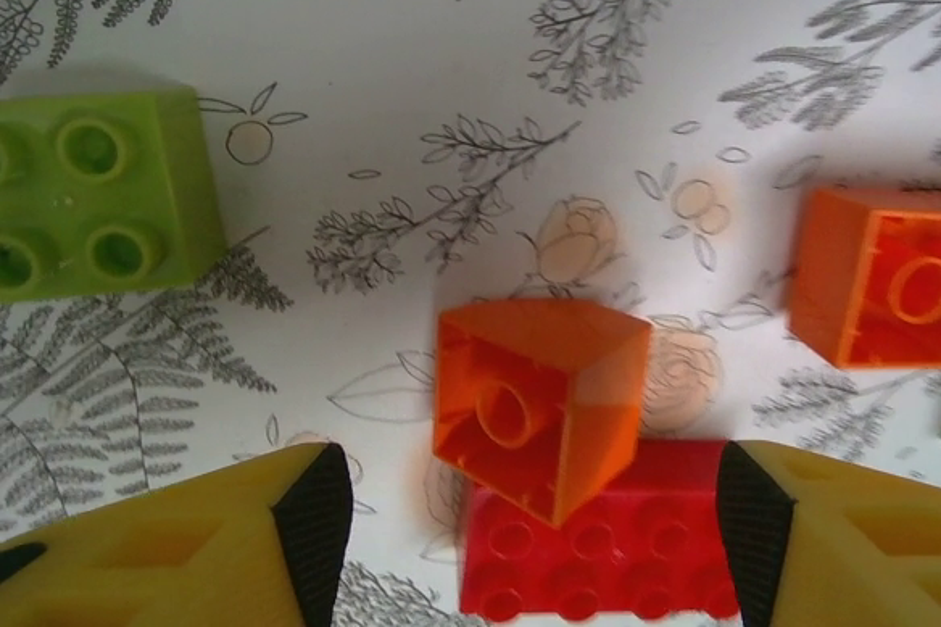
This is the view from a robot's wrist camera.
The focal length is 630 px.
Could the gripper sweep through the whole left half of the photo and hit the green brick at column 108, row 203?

yes

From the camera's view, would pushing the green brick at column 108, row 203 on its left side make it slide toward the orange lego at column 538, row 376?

yes

